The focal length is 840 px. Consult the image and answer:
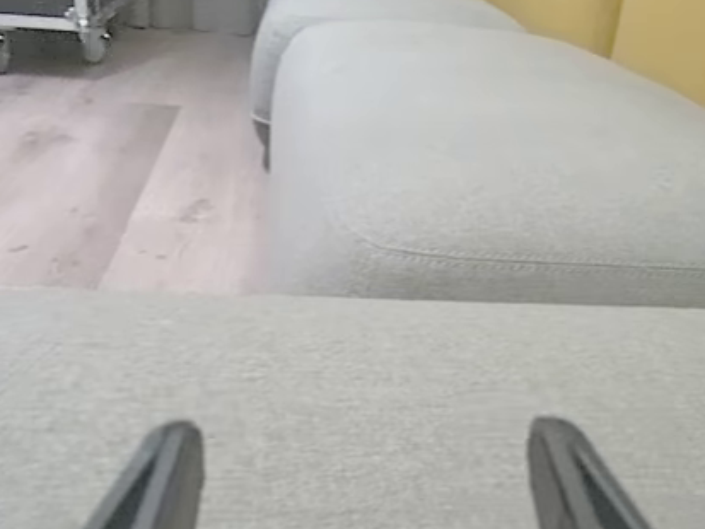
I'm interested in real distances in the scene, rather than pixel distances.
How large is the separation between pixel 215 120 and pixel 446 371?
1998mm

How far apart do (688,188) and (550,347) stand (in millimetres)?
396

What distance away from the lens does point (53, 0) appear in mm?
2454

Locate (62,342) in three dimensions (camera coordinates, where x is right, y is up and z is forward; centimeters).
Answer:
(-11.7, -3.2, 33.6)

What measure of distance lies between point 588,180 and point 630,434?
0.43 metres

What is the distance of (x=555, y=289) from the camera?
60.3 cm

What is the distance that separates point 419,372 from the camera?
1.085ft

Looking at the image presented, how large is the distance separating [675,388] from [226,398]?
17.8 centimetres

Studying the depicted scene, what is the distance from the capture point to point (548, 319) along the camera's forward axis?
1.322 ft

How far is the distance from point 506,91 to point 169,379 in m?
0.73

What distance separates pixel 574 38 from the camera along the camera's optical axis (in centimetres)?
177.7

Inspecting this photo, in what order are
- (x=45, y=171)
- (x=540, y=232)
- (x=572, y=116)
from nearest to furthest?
(x=540, y=232), (x=572, y=116), (x=45, y=171)

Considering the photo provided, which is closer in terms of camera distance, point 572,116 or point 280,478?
point 280,478

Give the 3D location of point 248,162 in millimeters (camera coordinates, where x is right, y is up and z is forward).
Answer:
(-234, 223, 1930)

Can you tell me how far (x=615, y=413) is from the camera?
306mm

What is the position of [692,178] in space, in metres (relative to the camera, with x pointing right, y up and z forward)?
(0.290, 0.072, 0.724)

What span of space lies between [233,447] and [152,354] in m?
0.08

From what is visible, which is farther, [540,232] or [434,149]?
[434,149]

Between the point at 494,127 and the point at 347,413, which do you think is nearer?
the point at 347,413

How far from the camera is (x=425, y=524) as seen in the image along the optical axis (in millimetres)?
238

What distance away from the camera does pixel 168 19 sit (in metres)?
3.57

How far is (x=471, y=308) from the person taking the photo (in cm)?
41.3

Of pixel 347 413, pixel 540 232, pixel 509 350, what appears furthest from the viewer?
pixel 540 232
